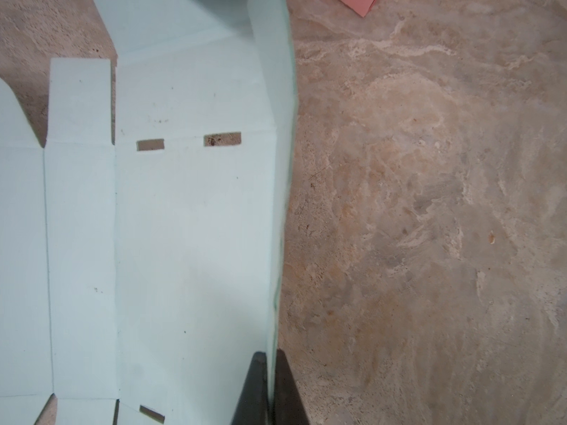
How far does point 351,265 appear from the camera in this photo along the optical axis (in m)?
0.199

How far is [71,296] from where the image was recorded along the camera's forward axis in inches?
5.00

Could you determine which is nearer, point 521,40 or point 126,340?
point 126,340

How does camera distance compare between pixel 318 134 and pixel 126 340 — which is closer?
pixel 126 340

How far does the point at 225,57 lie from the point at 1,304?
177 mm

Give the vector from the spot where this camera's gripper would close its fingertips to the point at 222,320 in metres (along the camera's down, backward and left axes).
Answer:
(-0.011, -0.014, 0.019)

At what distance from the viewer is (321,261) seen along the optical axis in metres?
0.194

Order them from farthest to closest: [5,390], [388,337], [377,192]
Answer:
[377,192] → [388,337] → [5,390]

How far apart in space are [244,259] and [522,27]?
0.405 m

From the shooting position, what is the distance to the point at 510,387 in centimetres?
20.9

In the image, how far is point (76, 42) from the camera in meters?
0.185

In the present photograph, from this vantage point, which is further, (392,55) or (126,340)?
(392,55)

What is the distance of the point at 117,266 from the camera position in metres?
0.129

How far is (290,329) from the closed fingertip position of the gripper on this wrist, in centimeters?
9.1

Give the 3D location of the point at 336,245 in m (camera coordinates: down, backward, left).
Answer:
(0.027, -0.200, -0.042)

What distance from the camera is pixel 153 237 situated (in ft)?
0.399

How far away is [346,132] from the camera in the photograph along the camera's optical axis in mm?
225

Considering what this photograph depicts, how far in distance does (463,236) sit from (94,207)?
291 millimetres

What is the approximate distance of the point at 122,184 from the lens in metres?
0.130

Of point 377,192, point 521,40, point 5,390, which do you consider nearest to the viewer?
point 5,390

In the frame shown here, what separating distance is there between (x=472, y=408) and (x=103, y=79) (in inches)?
13.59

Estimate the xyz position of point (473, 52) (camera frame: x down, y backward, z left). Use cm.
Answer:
(-15.5, -28.2, -19.7)

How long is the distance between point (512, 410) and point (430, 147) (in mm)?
219

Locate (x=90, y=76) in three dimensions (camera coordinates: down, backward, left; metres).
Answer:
(-0.076, -0.139, 0.116)

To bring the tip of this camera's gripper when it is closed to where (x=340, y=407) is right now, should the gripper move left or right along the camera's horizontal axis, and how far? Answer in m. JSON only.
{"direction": "right", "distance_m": 0.051}

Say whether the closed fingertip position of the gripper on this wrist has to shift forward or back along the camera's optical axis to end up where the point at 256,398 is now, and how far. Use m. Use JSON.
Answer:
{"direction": "back", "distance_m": 0.025}

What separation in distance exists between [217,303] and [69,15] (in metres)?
0.250
